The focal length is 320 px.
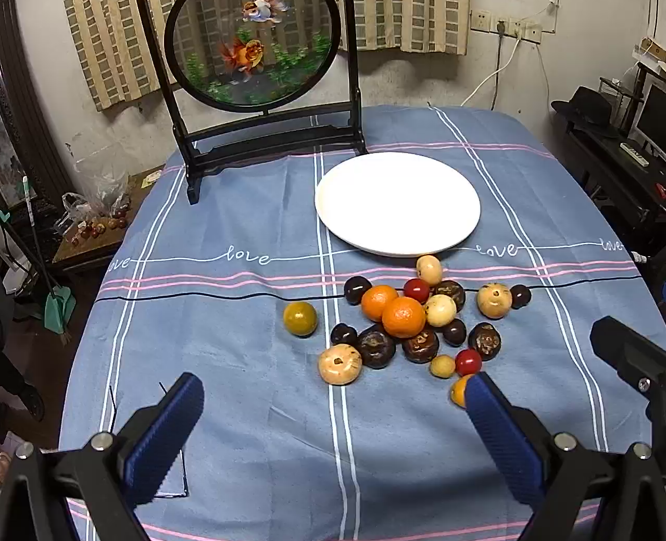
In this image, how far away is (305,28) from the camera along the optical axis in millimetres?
431

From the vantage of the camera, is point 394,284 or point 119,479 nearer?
point 119,479

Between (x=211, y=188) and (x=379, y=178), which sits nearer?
(x=379, y=178)

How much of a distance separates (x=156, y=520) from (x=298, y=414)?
0.212m

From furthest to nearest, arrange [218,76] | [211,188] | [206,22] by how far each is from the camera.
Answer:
[211,188] → [218,76] → [206,22]

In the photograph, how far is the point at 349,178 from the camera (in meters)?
0.536

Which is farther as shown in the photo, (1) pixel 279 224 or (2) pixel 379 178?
(2) pixel 379 178

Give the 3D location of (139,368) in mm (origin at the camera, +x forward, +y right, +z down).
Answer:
(350, -254, 126)

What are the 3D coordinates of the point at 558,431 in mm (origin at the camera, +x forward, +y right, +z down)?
(255, 251, 176)

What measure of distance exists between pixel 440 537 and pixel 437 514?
25 mm

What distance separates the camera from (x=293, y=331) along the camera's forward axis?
364 mm

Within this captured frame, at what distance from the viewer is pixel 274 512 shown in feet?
0.792

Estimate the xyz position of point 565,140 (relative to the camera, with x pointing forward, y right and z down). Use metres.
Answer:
(1.047, 1.022, -0.585)

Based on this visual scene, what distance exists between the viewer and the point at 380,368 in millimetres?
341

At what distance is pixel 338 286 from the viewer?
417mm

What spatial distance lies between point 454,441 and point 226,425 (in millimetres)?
241

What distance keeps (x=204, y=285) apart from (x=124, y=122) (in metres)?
1.197

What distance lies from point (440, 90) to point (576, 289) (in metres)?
1.073

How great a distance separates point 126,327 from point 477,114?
0.880m

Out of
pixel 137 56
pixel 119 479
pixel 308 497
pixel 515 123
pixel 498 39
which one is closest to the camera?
pixel 119 479

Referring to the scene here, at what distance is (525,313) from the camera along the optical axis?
360 millimetres

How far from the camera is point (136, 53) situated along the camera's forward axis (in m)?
0.808

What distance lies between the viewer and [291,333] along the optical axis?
37.4cm
